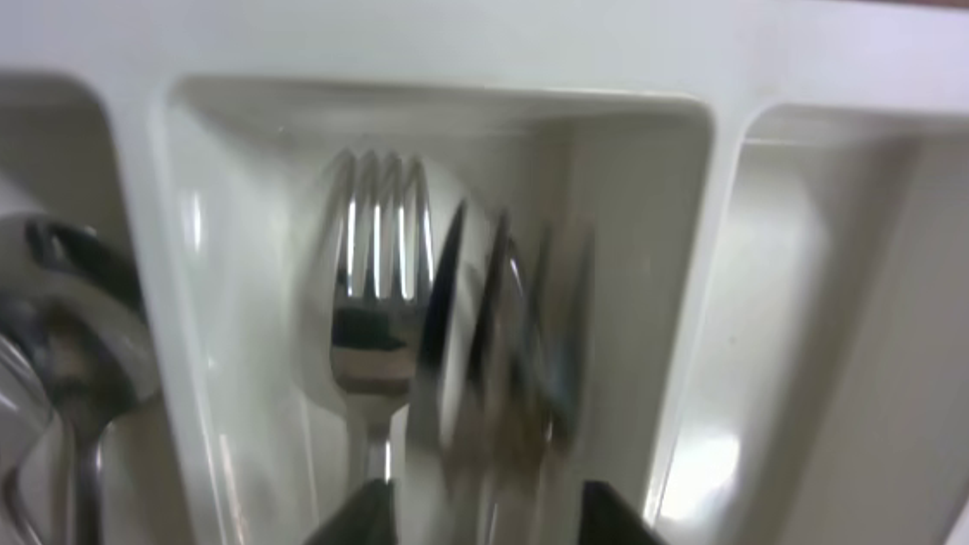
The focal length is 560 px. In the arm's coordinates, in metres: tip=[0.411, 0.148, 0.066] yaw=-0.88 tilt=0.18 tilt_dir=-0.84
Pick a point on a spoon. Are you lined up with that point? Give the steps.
Spoon: at (54, 280)
Where the gripper would land: (439, 337)
Error right in the image: about -0.081 m
Error up in the image: about 0.027 m
Image right, in the arm's axes = (cos(yaw), sin(yaw)) = (cos(-0.88), sin(-0.88)) = (0.637, -0.771)
Image up, in the arm's axes = (-sin(yaw), cos(yaw)) = (0.771, 0.637)
Move = error right * image right + error up * image up = -0.081 * (0.637, -0.771) + 0.027 * (0.771, 0.637) = (-0.031, 0.080) m
New position = tip + move = (0.411, 0.148) + (-0.031, 0.080) = (0.380, 0.228) m
Distance to move = sqrt((-0.031)^2 + 0.080^2) = 0.086 m
Lined up (within 0.02 m)? 0.086 >= 0.02, so no
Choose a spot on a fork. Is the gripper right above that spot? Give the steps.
Fork: at (378, 311)
Where the gripper would land: (439, 337)
Error right in the image: about -0.016 m
Error up in the image: about 0.009 m
Image right, in the arm's axes = (cos(yaw), sin(yaw)) = (cos(-0.88), sin(-0.88)) = (0.637, -0.771)
Image up, in the arm's axes = (-sin(yaw), cos(yaw)) = (0.771, 0.637)
Move = error right * image right + error up * image up = -0.016 * (0.637, -0.771) + 0.009 * (0.771, 0.637) = (-0.003, 0.018) m
New position = tip + move = (0.411, 0.148) + (-0.003, 0.018) = (0.408, 0.166) m
Distance to move = sqrt((-0.003)^2 + 0.018^2) = 0.018 m
Lined up (within 0.02 m)? 0.018 < 0.02, so yes
